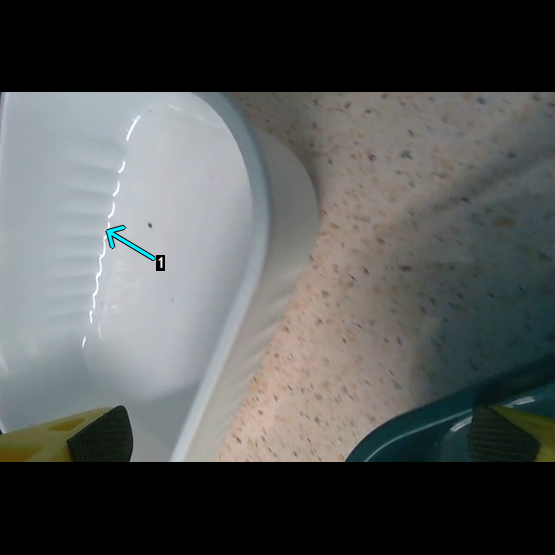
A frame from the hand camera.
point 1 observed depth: 0.246 metres
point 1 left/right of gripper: Left
